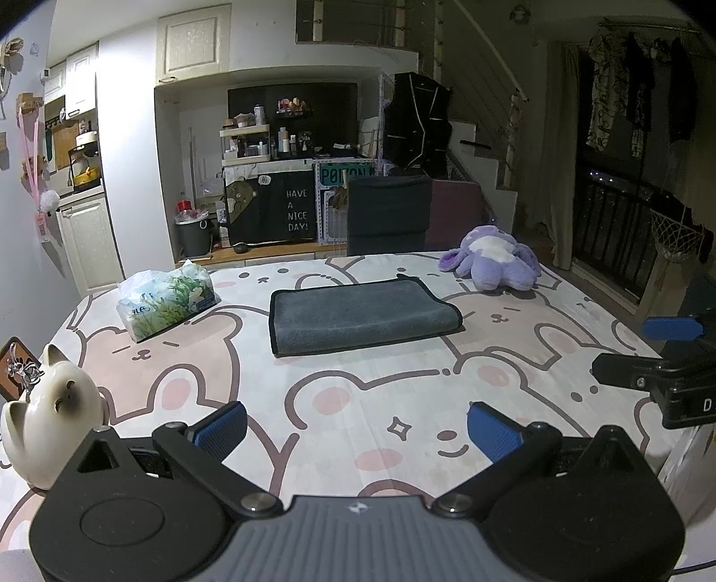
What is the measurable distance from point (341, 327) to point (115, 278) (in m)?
2.332

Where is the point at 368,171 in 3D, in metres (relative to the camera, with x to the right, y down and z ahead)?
(0.079, -1.036, 2.055)

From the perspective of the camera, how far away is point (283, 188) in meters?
2.047

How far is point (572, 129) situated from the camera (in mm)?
2133

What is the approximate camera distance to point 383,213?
4.433 feet

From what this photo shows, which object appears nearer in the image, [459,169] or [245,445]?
[245,445]

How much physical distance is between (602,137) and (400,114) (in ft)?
4.508

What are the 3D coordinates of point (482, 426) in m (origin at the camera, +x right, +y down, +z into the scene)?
(0.052, 0.041, 0.127)

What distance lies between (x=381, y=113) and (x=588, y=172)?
79.96 inches

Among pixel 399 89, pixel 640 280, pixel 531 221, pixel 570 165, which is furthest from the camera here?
pixel 531 221

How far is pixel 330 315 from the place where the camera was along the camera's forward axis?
54.3cm

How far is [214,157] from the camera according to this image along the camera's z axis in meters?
2.118

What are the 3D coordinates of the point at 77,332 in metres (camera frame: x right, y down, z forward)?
(-0.569, 0.011, 0.504)

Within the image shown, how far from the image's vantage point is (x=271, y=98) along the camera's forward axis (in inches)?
76.47

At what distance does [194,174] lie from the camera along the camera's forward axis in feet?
6.976

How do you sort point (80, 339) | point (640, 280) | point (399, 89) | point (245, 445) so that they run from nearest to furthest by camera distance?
point (245, 445), point (80, 339), point (399, 89), point (640, 280)

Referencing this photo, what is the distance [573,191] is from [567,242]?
0.499m

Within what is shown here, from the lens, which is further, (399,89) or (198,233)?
(198,233)

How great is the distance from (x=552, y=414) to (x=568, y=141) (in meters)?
3.054

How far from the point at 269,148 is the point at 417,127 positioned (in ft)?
3.216

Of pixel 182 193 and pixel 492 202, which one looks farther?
pixel 492 202

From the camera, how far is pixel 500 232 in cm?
72.3

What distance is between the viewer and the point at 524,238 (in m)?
2.731
